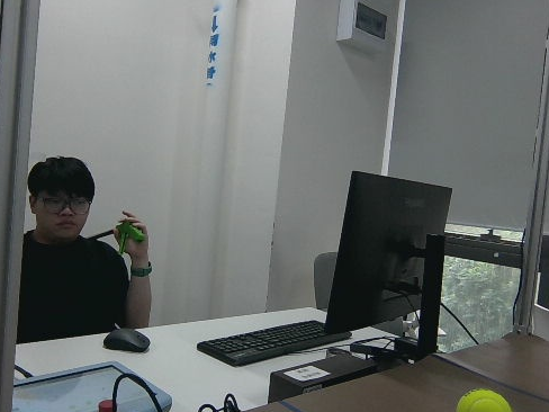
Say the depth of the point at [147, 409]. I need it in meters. About 0.830 m from the camera.
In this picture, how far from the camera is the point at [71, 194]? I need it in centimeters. 153.3 cm from the camera.
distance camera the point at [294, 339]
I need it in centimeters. The point at [294, 339] sits about 133.8 cm away.
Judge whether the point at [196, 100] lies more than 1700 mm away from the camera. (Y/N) Y
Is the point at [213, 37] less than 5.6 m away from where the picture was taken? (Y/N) Y
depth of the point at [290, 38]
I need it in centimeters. The depth is 237.7 cm.
